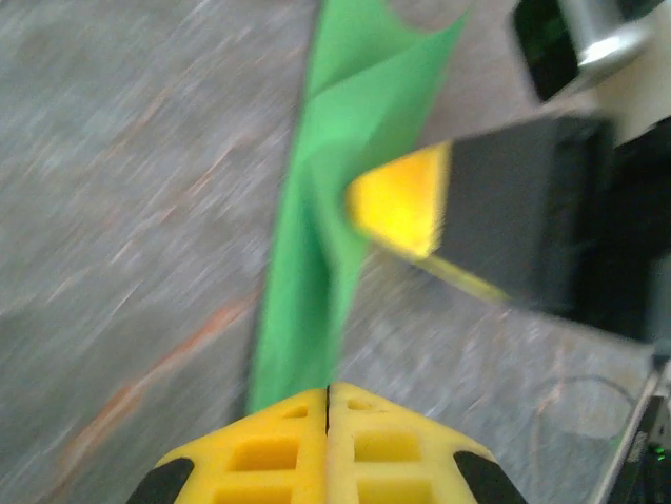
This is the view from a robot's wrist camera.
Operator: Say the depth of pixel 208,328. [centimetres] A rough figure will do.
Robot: 11
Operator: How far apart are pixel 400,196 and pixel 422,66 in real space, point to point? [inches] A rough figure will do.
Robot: 3
